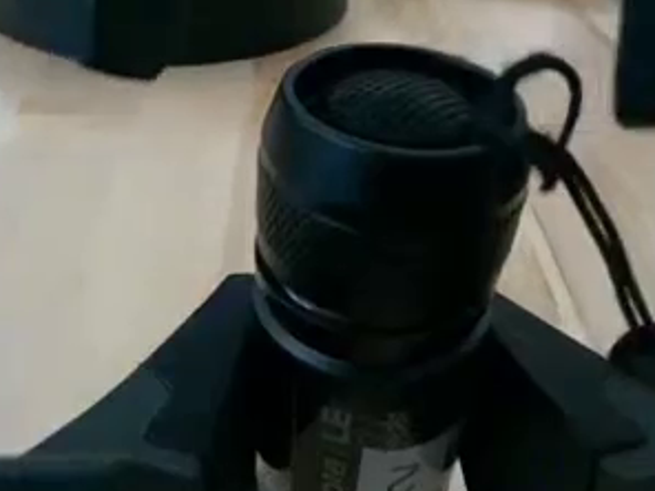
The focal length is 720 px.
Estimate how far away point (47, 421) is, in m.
0.16
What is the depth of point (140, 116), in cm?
27.7
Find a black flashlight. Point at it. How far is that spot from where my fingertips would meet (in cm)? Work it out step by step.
Where the fingertips would meet: at (354, 309), depth ≈ 11.0 cm
Black flashlight: at (386, 189), depth ≈ 6.7 cm
Ahead = object depth - fingertip depth = 6.7 - 11.0 = -4.3 cm
Right of the fingertips ≈ -0.1 cm
Down from the fingertips ≈ -1.9 cm
Distance = √(ahead² + right² + down²) = √((-4.3)² + (-0.1)² + (-1.9)²) = 4.7 cm
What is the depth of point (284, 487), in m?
0.09
